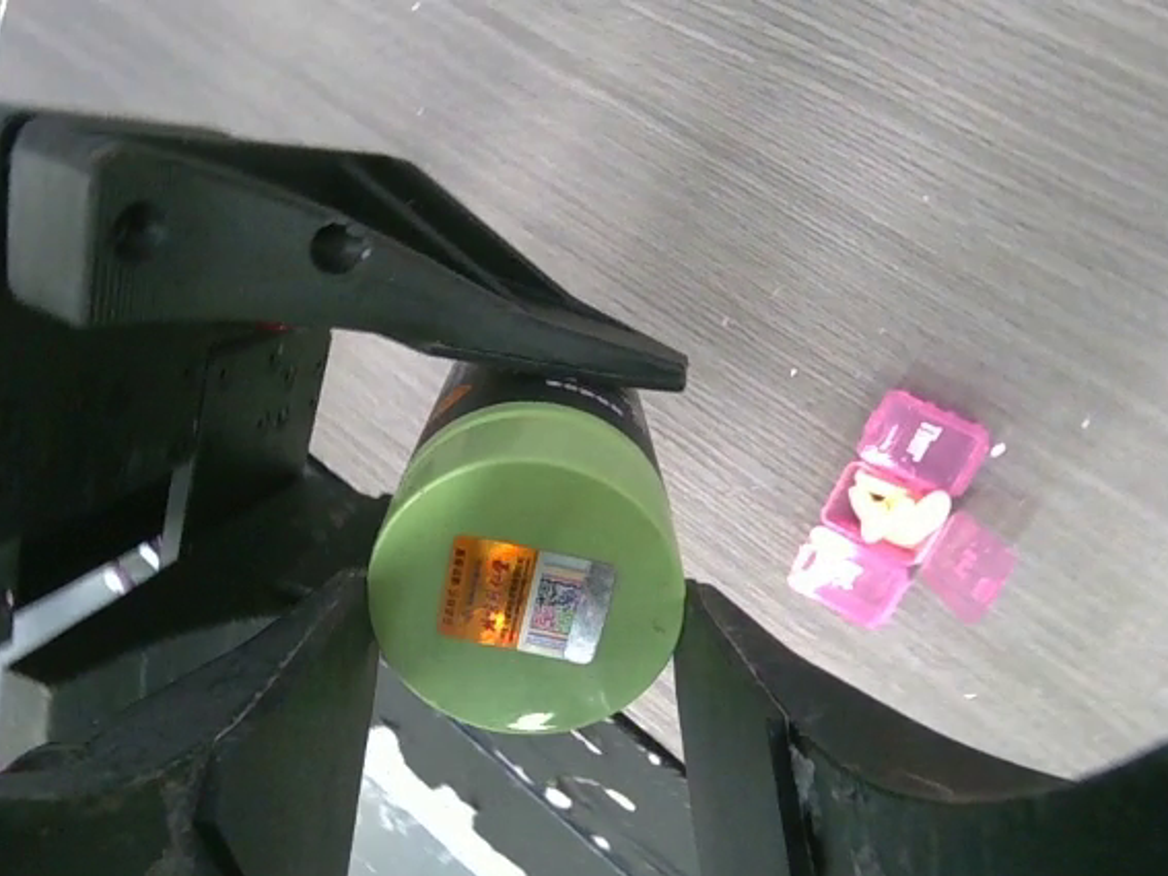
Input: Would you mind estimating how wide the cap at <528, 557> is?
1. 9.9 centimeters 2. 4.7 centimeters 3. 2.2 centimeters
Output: 2
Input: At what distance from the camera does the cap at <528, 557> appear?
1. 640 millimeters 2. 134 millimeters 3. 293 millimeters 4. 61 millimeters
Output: 2
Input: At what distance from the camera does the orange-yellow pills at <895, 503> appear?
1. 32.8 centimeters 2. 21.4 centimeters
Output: 1
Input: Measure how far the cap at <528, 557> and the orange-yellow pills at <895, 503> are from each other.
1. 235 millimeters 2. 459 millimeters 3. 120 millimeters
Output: 1
